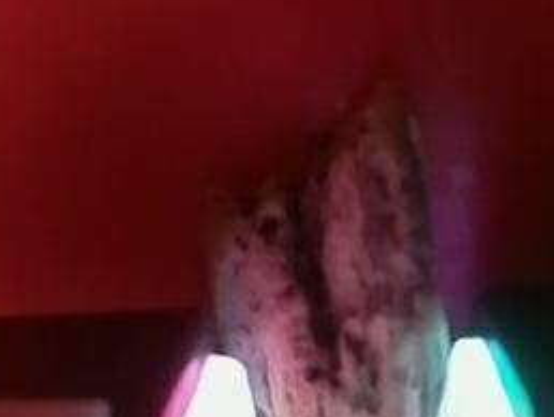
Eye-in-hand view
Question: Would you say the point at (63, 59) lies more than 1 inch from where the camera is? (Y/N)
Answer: Y.

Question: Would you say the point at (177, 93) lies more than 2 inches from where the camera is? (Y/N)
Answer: Y.

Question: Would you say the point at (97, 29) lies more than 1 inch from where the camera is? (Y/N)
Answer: Y.

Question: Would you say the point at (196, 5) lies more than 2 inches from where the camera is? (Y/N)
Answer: Y.

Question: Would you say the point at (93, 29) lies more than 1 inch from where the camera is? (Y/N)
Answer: Y.

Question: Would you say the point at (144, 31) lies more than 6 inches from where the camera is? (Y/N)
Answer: N.

